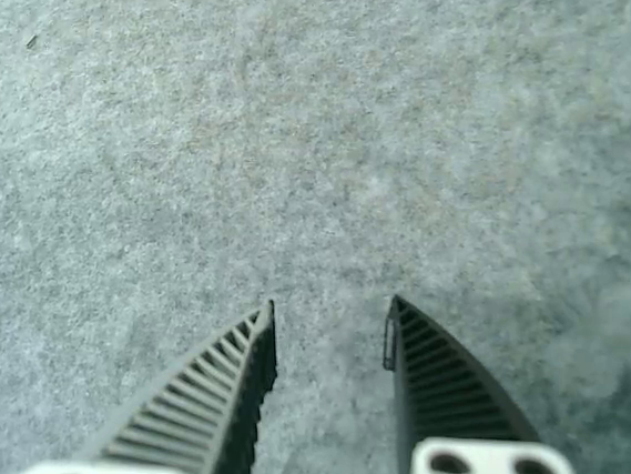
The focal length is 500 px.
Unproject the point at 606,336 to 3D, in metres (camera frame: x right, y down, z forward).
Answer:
(0.080, 0.027, 0.136)

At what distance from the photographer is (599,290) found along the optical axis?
0.460 feet

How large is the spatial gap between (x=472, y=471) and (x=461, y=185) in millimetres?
105

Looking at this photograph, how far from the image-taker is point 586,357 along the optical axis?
0.136 metres

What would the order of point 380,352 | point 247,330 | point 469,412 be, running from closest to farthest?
point 469,412, point 247,330, point 380,352

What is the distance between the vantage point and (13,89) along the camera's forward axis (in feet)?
0.801

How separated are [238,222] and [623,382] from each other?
12.8 centimetres

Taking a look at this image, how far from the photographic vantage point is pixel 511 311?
0.146m

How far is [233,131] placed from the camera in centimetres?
19.6

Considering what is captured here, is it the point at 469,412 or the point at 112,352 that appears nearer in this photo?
the point at 469,412

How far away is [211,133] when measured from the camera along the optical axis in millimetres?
199

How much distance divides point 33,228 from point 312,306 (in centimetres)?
12.9

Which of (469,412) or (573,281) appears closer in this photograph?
(469,412)

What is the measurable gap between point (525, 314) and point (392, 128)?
7.6cm

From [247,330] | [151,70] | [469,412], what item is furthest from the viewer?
[151,70]

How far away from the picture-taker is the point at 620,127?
0.151m

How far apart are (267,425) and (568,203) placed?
11.4cm

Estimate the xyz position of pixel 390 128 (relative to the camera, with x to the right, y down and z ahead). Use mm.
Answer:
(26, -38, 174)

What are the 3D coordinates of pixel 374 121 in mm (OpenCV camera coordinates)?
(21, -41, 177)

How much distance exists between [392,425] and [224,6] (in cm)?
18.1

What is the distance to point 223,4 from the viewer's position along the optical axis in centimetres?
21.8

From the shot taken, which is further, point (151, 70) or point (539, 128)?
point (151, 70)

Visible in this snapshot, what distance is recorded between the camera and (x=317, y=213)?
0.571 feet
